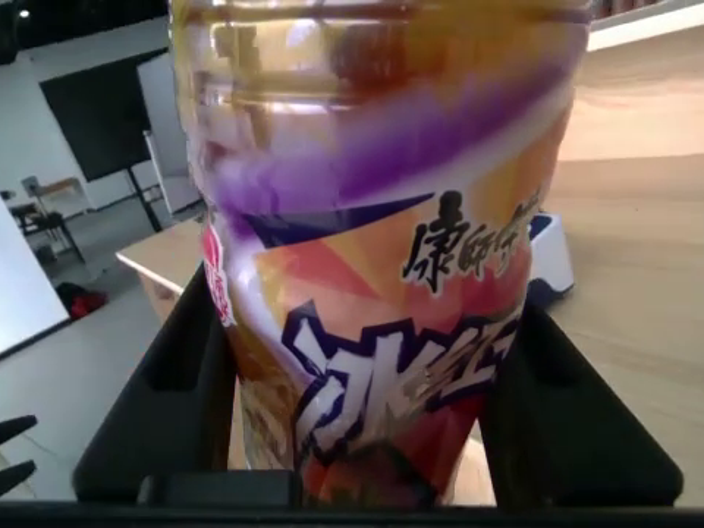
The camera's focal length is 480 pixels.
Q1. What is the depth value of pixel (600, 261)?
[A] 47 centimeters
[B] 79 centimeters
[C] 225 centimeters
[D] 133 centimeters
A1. [A] 47 centimeters

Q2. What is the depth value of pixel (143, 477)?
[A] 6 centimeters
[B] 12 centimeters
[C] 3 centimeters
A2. [A] 6 centimeters

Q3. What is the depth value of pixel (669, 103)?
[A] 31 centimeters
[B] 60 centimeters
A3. [B] 60 centimeters

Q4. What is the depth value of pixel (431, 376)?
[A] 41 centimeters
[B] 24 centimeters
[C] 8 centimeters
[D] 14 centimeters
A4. [C] 8 centimeters

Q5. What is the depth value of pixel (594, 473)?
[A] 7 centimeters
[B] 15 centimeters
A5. [A] 7 centimeters

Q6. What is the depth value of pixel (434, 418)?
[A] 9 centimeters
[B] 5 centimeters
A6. [A] 9 centimeters

